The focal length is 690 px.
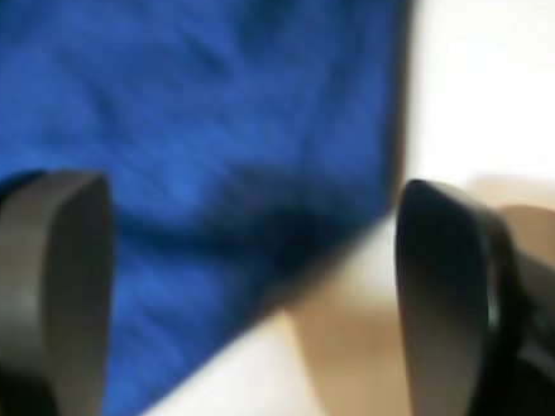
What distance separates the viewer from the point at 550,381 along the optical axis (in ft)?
0.243

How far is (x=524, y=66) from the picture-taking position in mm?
130

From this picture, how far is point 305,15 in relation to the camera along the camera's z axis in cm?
14.7

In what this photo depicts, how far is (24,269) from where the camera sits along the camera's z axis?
0.262 feet

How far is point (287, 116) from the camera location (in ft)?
0.487

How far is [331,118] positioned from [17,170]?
9.3 centimetres

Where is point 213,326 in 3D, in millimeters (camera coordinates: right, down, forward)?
(-15, 28, 160)

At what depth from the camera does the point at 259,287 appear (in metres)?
0.155

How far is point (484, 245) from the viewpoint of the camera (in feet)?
0.274

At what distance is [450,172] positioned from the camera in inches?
5.36

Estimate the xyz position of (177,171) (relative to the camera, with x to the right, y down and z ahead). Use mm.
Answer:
(-23, -8, 159)

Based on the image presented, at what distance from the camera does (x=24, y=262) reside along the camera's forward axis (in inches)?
3.16

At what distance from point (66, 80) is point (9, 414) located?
4.54 inches

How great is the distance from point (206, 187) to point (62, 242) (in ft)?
0.230

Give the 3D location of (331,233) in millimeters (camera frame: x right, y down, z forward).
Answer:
(11, 6, 146)

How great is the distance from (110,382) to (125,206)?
1.79 inches

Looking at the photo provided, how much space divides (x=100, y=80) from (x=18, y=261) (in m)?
0.102

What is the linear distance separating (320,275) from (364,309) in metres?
0.013
